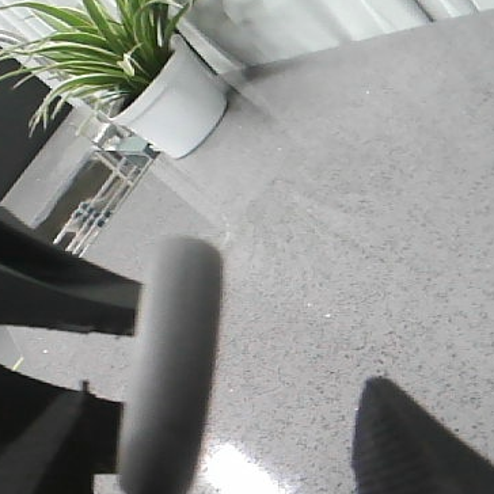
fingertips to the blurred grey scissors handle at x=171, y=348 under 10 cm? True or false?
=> true
